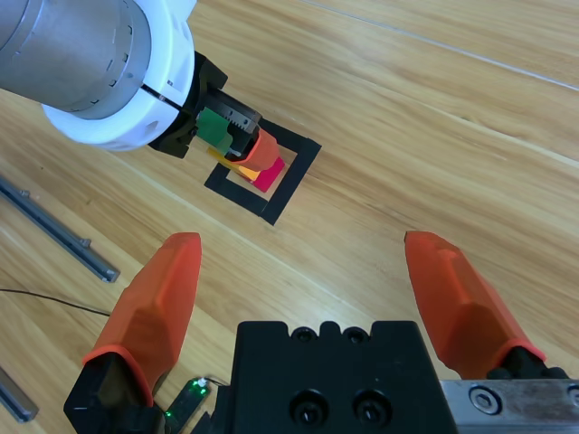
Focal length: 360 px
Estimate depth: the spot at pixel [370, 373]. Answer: Looks like 0.074 metres.
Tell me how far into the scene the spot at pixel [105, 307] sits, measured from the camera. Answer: It's 0.420 metres away.
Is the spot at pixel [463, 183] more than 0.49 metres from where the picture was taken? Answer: no
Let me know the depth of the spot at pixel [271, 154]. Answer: Around 0.301 metres.
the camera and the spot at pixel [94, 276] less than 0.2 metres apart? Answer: no
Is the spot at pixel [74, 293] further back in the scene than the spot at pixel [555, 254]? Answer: yes
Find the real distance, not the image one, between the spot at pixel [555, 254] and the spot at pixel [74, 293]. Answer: Straight line: 0.520 metres.
